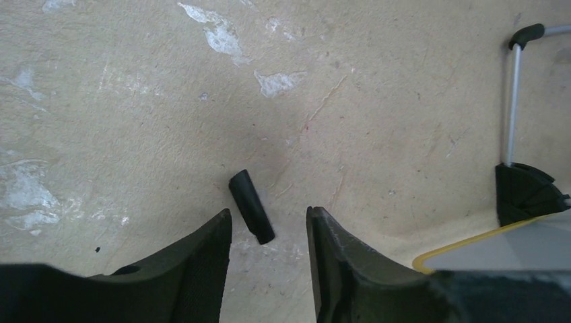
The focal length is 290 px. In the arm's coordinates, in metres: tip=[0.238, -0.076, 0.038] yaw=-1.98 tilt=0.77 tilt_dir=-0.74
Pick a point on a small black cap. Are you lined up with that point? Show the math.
Small black cap: at (240, 185)
Going straight down, the gripper lands at: (262, 199)
Gap right in the picture ≈ -0.014 m
Gap up in the picture ≈ 0.009 m
Picture right, in the arm's axes = (cos(yaw), sin(yaw)) = (cos(-1.98), sin(-1.98)) = (-0.398, -0.917)
Picture up, in the arm's axes = (-sin(yaw), cos(yaw)) = (0.917, -0.398)
Move = gap right * picture right + gap up * picture up = -0.014 * (-0.398, -0.917) + 0.009 * (0.917, -0.398) = (0.014, 0.009) m
New position = tip + move = (0.238, -0.076) + (0.014, 0.009) = (0.252, -0.067) m
Length of the move = sqrt(0.014^2 + 0.009^2) = 0.017 m
Lined up (within 0.02 m)? 0.017 < 0.02, so yes
